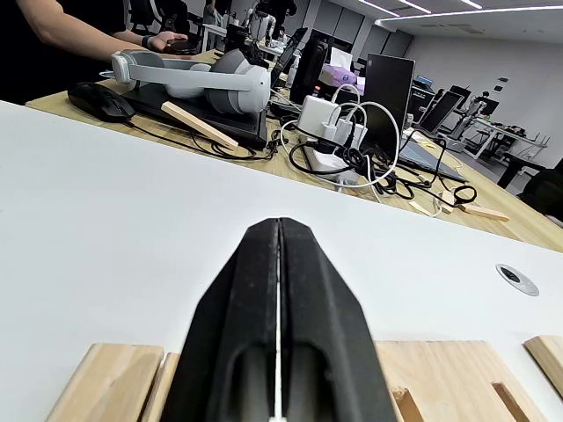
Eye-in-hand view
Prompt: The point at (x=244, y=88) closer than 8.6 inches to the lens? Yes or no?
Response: no

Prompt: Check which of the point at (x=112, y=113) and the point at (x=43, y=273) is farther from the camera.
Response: the point at (x=112, y=113)

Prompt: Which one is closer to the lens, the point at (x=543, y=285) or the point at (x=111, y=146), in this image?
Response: the point at (x=111, y=146)

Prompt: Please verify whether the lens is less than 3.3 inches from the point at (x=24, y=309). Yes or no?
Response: no

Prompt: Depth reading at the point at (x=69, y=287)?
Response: ~7.0 inches

